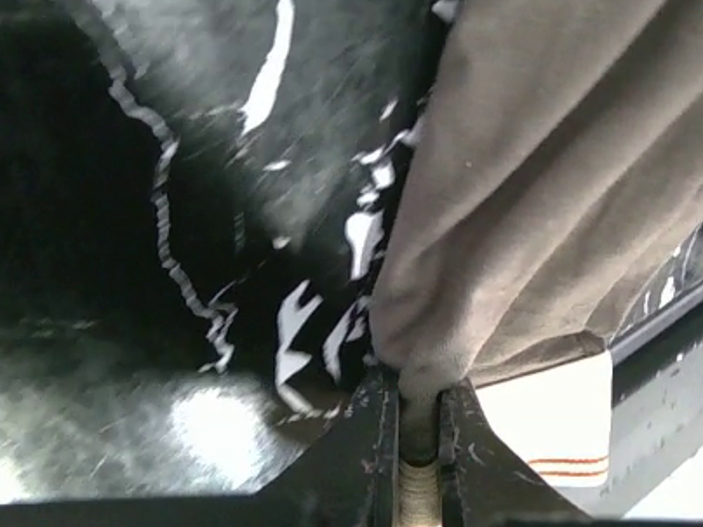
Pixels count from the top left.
How far from the camera would you say point (608, 251) is? No need to be exact. Say it as you would aloud.

One hundred forty-six millimetres.

Depth to point (80, 477), please. No need to be exact. Say it as you would aloud.

One hundred eighteen millimetres.

What's the z-distance of point (272, 40) from the camera? No need to be exact. Say it as you would aloud.

Ninety-five millimetres.

